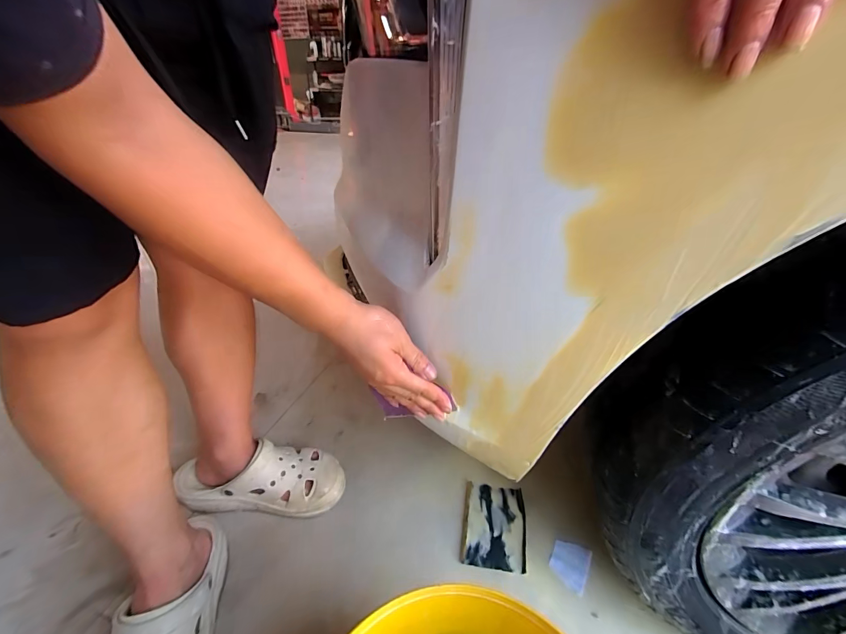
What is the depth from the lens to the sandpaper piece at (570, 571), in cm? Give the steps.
Edge pixels: (580, 545), (567, 588)
Actual size parallel to the image plane ≈ 7.2 cm
Size in pixels = sqrt((580 - 567)^2 + (588 - 545)^2) = 45 px
Focal length ≈ 360 px
Depth = focal length * actual size / size in pixels = 360 * 7.2 / 45 = 57.6 cm
